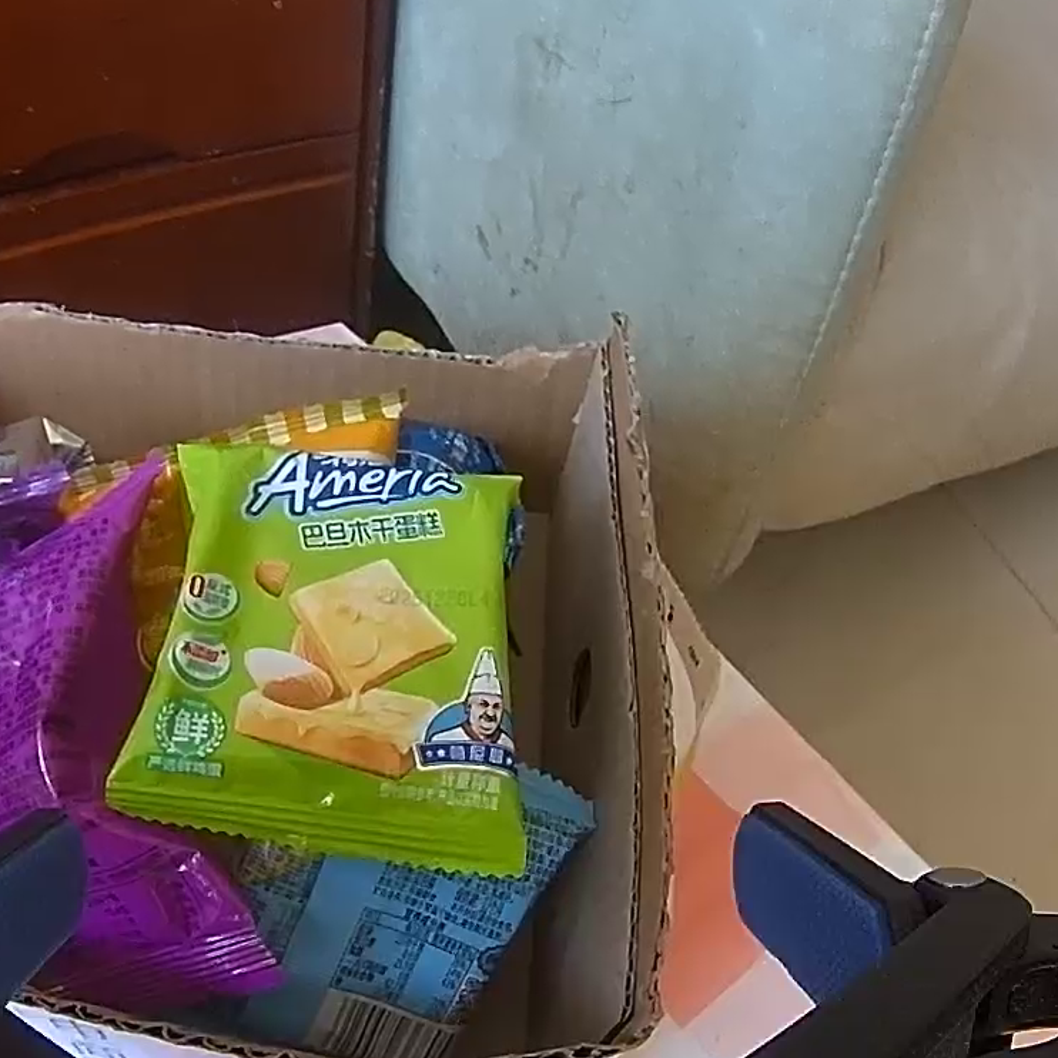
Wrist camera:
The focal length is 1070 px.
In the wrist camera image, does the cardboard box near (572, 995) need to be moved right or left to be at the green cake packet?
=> Left
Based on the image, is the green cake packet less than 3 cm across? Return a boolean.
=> False
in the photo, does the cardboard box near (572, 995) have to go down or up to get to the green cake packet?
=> Up
